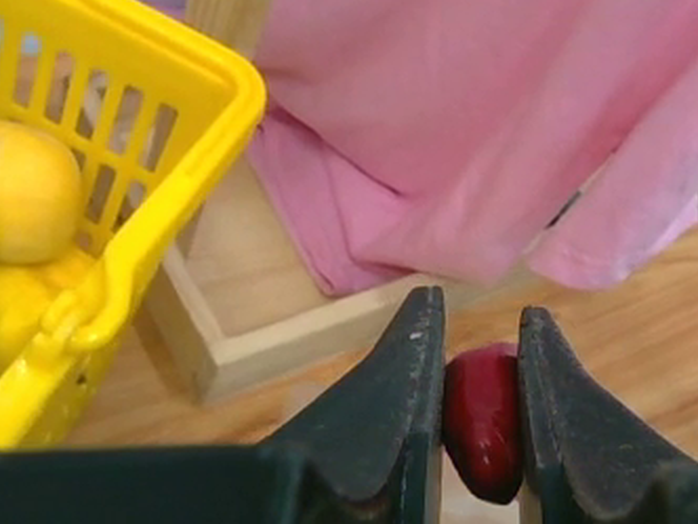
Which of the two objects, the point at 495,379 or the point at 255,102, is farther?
the point at 255,102

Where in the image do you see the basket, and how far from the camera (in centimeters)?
(150, 112), 37.4 centimeters

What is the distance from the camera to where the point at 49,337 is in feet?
0.839

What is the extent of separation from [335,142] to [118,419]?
0.256 meters

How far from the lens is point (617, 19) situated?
40.2 cm

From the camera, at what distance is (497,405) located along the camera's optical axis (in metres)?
0.114

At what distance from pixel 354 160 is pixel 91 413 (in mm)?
264

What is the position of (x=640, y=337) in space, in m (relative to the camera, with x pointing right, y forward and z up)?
(0.248, 0.677, -0.065)

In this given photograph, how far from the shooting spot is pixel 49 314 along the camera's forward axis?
0.259 meters

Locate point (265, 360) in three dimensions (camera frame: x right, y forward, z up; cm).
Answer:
(-4.8, 51.7, -5.9)

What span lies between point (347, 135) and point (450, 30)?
14.0 centimetres

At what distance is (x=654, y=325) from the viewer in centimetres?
69.1

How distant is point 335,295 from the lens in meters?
0.597

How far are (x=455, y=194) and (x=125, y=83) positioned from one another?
0.759ft

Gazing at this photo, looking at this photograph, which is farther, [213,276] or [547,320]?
[213,276]

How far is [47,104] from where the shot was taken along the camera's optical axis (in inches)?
15.47

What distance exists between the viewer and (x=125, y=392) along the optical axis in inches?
20.36

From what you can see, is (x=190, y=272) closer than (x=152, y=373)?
No
